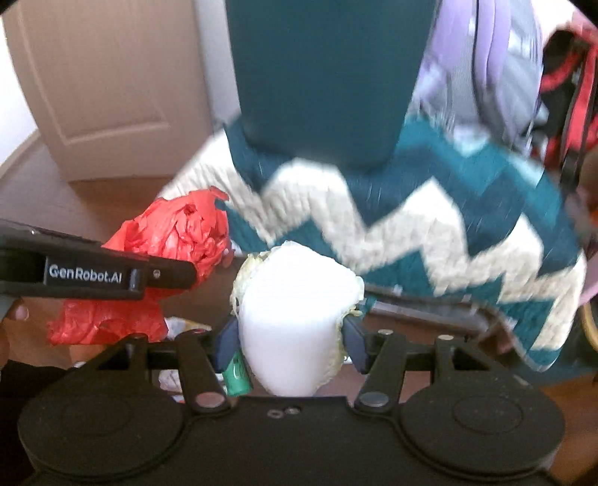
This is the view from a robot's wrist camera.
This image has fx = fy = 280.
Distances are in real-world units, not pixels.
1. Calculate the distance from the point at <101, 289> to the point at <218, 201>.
Approximately 12.7 centimetres.
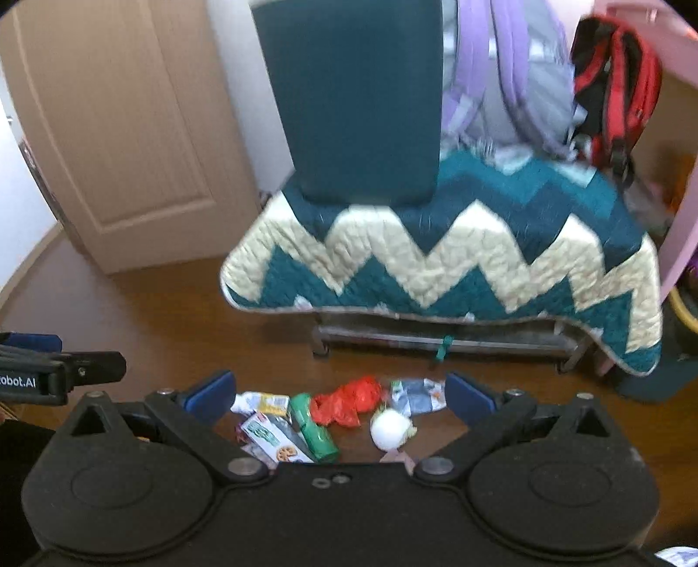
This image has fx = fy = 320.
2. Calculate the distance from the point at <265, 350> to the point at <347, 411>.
Approximately 27.8 centimetres.
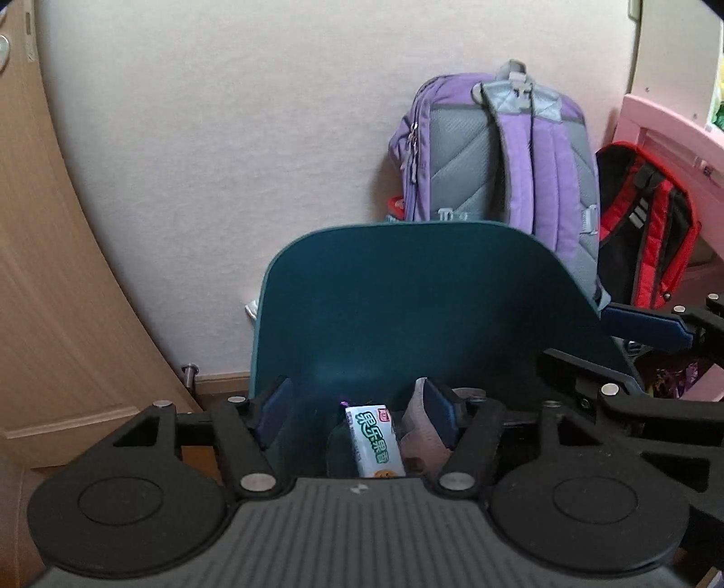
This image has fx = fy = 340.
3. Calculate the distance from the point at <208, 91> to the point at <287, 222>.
Approximately 25.7 centimetres.
